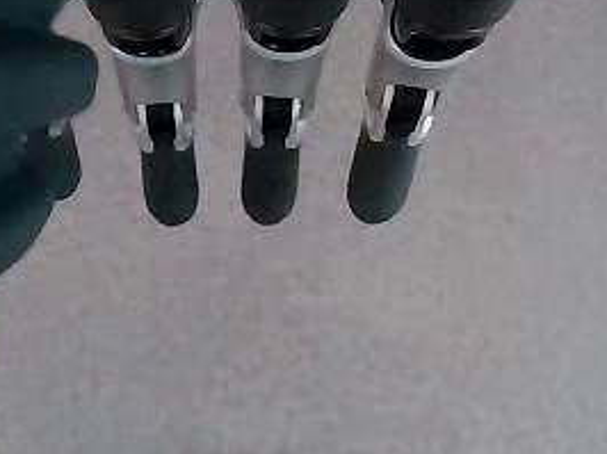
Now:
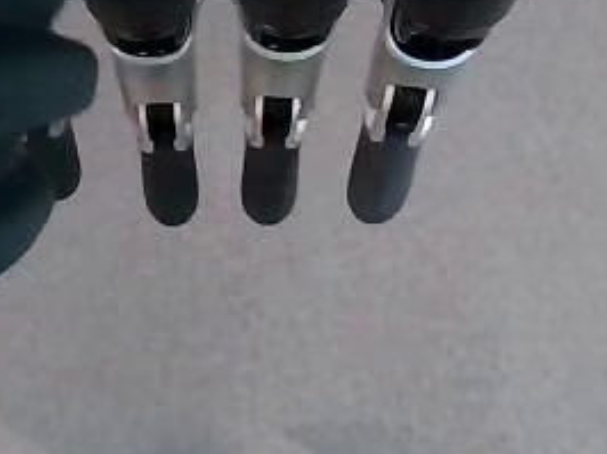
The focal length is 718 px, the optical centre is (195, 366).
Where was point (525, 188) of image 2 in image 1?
[597, 307]
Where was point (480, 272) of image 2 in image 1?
[535, 375]
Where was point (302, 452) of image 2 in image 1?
out of view
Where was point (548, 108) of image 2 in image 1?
out of view
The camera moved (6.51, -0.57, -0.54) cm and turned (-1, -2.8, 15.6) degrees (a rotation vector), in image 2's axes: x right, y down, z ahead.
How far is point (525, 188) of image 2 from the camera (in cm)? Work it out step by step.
Same point in image 1: (597, 307)
Lens distortion: small
Corrected for the turn = (597, 307) rotated by (1, 2.8, -15.6) degrees = (612, 178)
Disparity in x = 612 - 525 = 87 px
Pixels from centre = 612 - 195 = 417 px
Depth = (focal length * move right - pixels from centre * move ahead) / disparity = (718 * 6.51 - 417 * (-0.54)) / 87 = (4674.18 - (-225.18)) / 87 = 4899.36 / 87 = 56.3 cm
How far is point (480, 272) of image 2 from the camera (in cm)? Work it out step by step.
Same point in image 1: (535, 375)
Lens distortion: small
Corrected for the turn = (535, 375) rotated by (1, 2.8, -15.6) degrees = (567, 264)
Disparity in x = 567 - 480 = 87 px
Pixels from centre = 567 - 195 = 372 px
Depth = (focal length * move right - pixels from centre * move ahead) / disparity = (718 * 6.51 - 372 * (-0.54)) / 87 = (4674.18 - (-200.88)) / 87 = 4875.06 / 87 = 56.0 cm
